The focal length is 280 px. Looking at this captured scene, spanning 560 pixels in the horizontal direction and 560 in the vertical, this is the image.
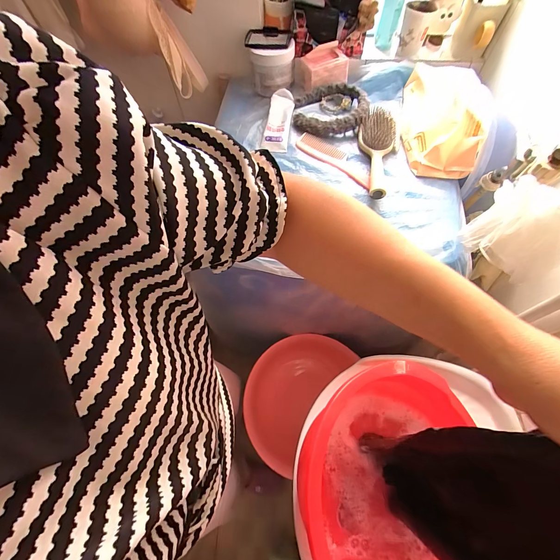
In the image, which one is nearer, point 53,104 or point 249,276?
point 53,104

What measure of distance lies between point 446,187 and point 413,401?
1.396 ft

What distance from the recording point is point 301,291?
23.30 inches

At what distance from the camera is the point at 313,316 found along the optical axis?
2.348 ft

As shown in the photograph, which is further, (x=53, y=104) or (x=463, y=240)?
(x=463, y=240)

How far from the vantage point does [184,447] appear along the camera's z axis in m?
0.219

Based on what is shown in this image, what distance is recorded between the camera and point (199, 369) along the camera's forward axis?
0.250 meters

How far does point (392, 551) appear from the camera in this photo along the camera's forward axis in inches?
18.21

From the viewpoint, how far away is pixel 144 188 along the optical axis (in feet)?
0.503

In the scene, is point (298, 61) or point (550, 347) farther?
point (298, 61)

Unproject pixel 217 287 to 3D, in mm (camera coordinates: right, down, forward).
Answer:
(-151, 19, 685)

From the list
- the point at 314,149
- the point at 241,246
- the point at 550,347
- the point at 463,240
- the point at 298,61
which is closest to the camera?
the point at 550,347

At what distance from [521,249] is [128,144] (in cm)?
48.3

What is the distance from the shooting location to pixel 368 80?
0.649m

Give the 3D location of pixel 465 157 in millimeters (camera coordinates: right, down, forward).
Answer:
(346, -229, 527)

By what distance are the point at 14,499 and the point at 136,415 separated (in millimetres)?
60

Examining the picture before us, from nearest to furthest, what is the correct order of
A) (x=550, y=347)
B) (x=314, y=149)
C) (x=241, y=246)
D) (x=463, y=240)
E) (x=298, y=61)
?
(x=550, y=347), (x=241, y=246), (x=463, y=240), (x=314, y=149), (x=298, y=61)

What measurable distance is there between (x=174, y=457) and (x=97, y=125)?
21.8 centimetres

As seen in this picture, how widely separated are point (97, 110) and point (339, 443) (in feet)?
1.930

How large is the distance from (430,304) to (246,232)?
137mm

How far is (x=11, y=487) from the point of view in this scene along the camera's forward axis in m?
0.141

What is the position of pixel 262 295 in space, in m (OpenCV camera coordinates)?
(-0.041, 0.035, 0.662)

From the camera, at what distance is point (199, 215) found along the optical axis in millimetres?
190
